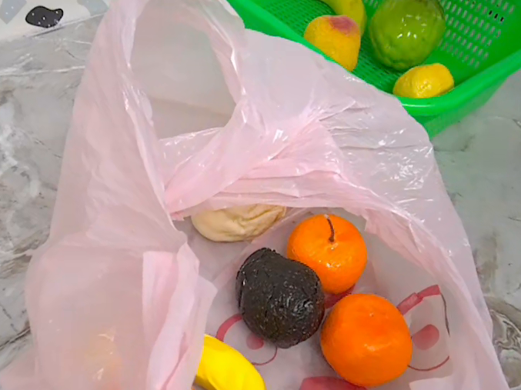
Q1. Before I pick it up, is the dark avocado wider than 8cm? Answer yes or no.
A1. no

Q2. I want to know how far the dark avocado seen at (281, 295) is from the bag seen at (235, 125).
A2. about 17.3cm

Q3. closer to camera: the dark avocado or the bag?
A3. the bag

